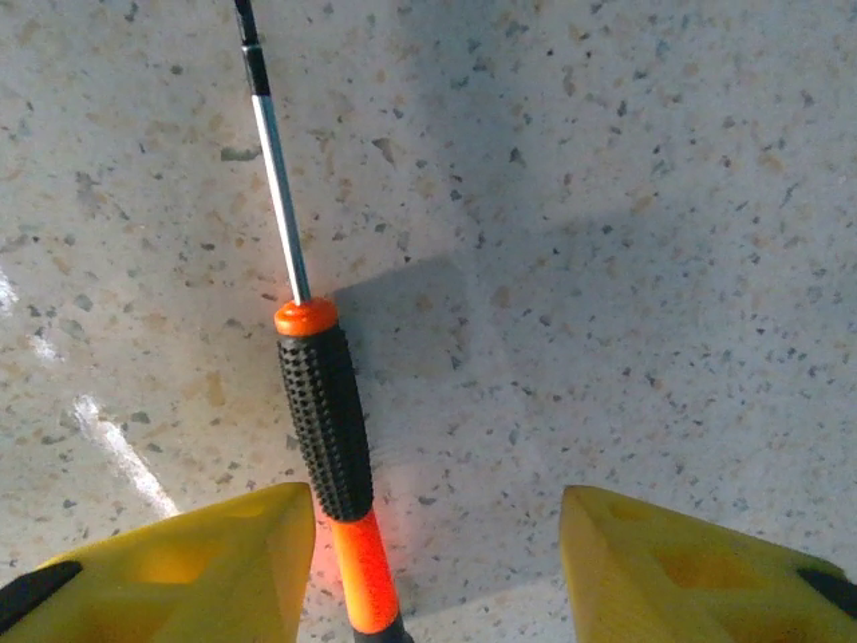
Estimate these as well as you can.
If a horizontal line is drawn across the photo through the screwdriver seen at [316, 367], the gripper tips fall below it.
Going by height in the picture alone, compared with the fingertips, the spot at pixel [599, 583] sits lower.
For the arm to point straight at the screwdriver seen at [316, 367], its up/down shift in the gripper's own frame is 1 in up.
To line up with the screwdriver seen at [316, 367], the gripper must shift left.
